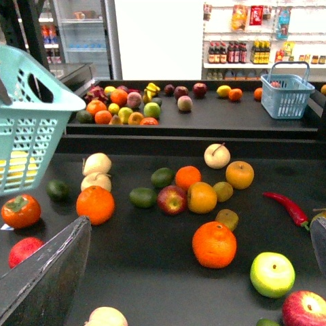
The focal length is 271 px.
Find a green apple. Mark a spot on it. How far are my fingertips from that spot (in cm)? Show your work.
Where the fingertips would meet: pixel (197, 226), depth ~ 10.0 cm
Green apple: pixel (273, 274), depth ~ 51.3 cm
Ahead = object depth - fingertip depth = 51.3 - 10.0 = 41.3 cm
Right of the fingertips ~ 17.7 cm
Down from the fingertips ~ 18.4 cm
Straight-line distance = sqrt(ahead**2 + right**2 + down**2) = sqrt(41.3**2 + 17.7**2 + 18.4**2) = 48.6 cm
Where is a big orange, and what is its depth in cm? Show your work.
Position in the image: (213, 245)
Edge pixels: (214, 221), (214, 268)
Span in the image = 268 - 221 = 47 px
Actual span ~ 9.9 cm
Distance from the camera = focal length * actual span / span in the image = 271 * 9.9 / 47 = 57.1 cm
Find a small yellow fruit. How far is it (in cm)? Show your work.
Position in the image: (223, 191)
Edge pixels: (220, 181), (227, 200)
Span in the image = sqrt((227 - 220)**2 + (200 - 181)**2) = 20 px
Actual span ~ 5.8 cm
Distance from the camera = focal length * actual span / span in the image = 271 * 5.8 / 20 = 78.6 cm
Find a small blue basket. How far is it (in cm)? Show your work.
Position in the image: (287, 95)
Edge pixels: (263, 90), (314, 90)
Span in the image = 314 - 263 = 51 px
Actual span ~ 27.2 cm
Distance from the camera = focal length * actual span / span in the image = 271 * 27.2 / 51 = 144.5 cm
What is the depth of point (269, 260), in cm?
53.2
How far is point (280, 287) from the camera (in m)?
0.504
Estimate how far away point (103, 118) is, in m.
1.313
